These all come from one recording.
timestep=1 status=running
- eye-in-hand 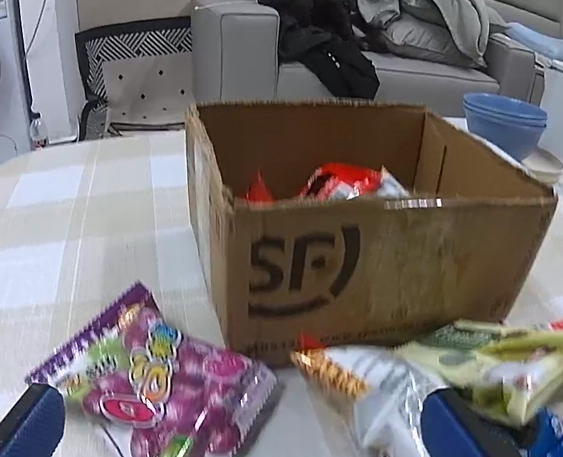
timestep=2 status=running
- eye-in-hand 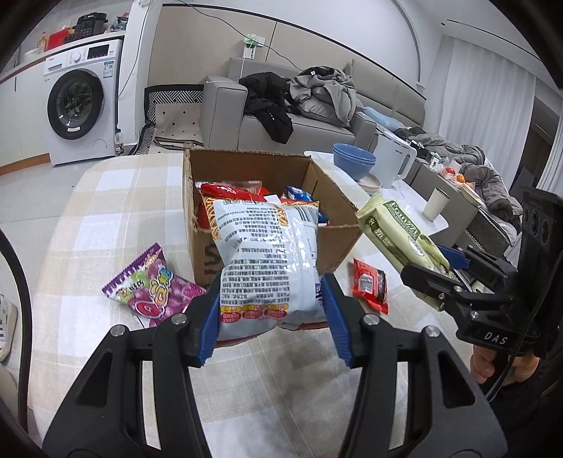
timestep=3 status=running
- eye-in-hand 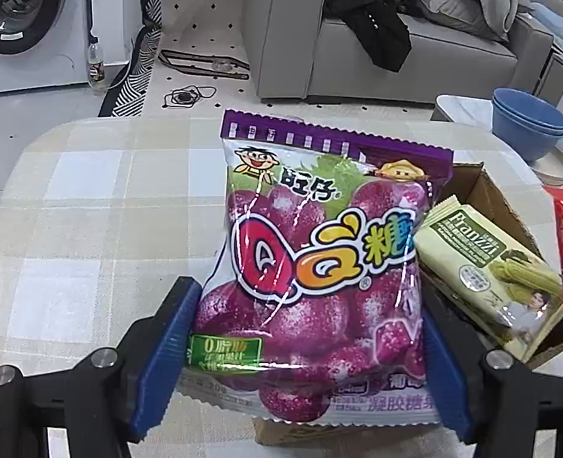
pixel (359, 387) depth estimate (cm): 9.0
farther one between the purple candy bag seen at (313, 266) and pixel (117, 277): pixel (117, 277)
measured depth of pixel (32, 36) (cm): 128.4
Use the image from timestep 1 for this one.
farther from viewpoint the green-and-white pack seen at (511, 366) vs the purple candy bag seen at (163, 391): purple candy bag
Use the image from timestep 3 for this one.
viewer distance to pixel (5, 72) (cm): 141.5
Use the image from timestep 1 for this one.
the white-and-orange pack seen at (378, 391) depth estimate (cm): 19.3
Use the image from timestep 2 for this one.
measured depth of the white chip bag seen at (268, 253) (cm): 11.1
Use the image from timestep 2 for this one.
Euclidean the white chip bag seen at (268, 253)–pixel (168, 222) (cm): 35.5
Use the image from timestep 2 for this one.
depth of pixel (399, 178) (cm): 118.5
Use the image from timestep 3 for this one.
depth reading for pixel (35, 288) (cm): 31.6
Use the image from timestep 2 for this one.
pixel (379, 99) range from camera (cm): 261.5
